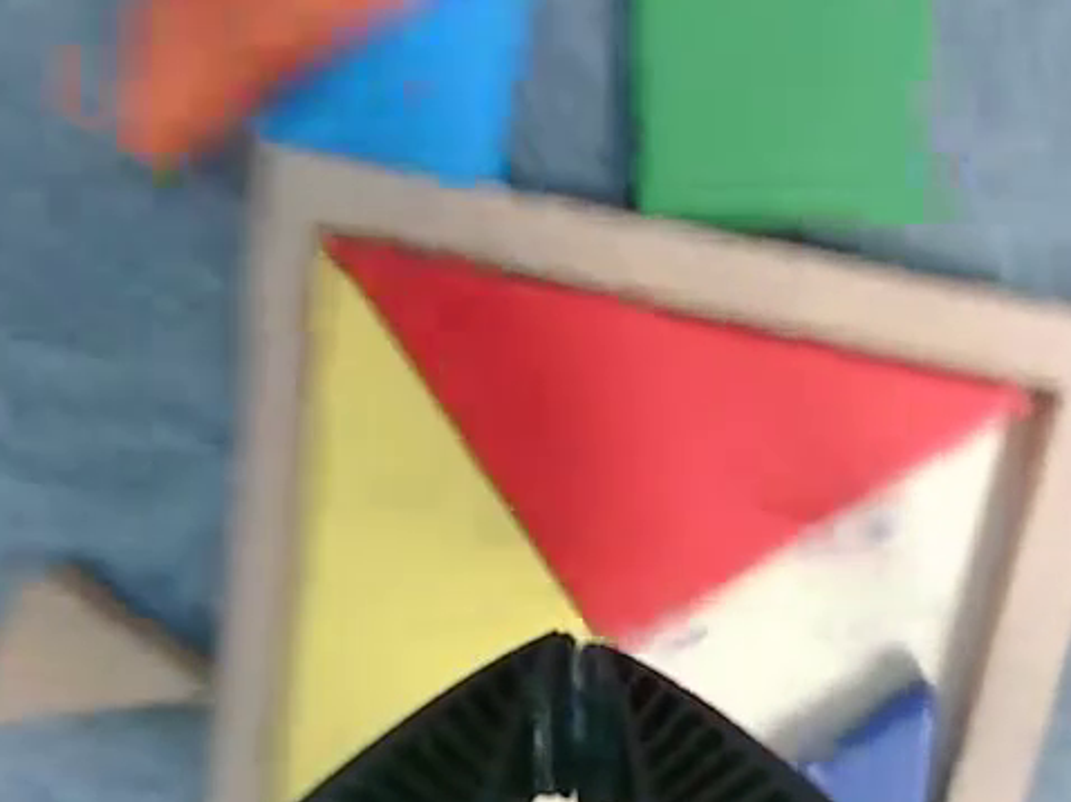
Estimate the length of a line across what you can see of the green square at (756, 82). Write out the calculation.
True size ≈ 3.6 cm
Edge pixels: (632, 82), (924, 82)
Size in pixels = 924 − 632 = 292 px
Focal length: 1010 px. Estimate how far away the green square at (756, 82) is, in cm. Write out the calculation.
Distance = focal length × true size / size in pixels = 1010 × 3.6 / 292 = 12.5 cm
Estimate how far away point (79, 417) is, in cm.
16.3
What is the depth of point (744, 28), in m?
0.125
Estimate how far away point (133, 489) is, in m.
0.164
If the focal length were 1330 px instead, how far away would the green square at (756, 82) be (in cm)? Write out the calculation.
Distance = focal length × true size / size in pixels = 1330 × 3.6 / 292 = 16.4 cm
